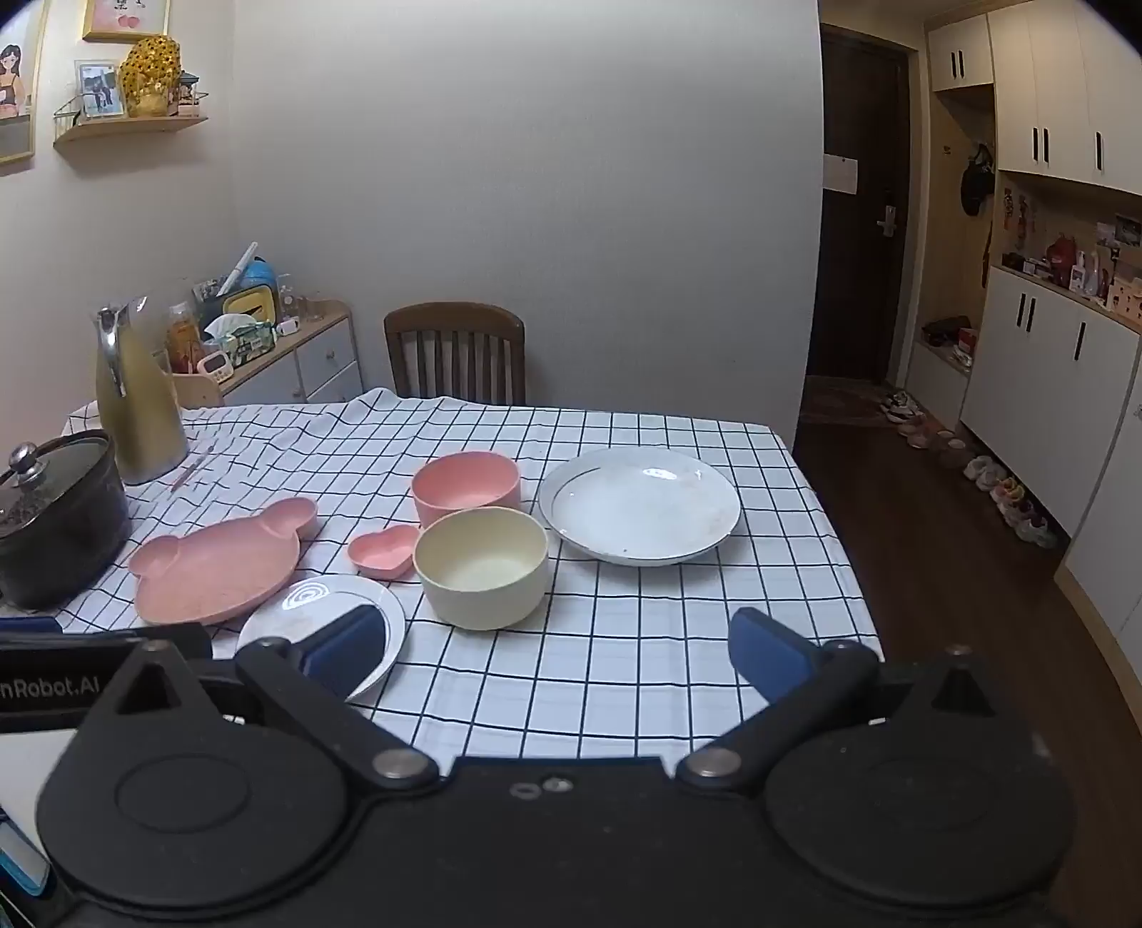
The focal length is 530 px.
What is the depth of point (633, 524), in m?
0.544
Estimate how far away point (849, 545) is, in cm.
162.9
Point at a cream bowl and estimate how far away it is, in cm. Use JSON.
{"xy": [482, 562], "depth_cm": 48.9}
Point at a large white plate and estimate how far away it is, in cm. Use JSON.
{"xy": [640, 507], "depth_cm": 56.8}
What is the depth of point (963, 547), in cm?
156.6
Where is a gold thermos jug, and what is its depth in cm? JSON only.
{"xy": [133, 387], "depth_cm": 60.4}
